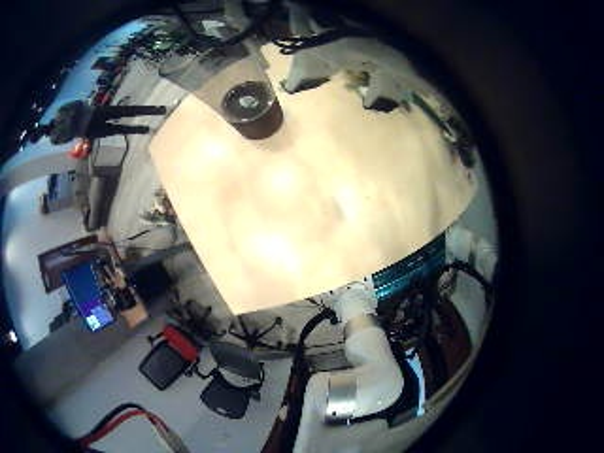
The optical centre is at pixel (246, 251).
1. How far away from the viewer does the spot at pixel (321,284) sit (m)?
Approx. 0.334 m
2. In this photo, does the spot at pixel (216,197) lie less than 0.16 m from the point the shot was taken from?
No
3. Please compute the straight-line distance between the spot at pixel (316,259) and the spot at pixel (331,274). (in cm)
Approx. 5.7 cm
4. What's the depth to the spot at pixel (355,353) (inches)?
Approx. 7.1 in
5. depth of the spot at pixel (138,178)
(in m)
Approx. 1.515 m
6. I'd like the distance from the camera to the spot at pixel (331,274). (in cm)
Approx. 31.7 cm
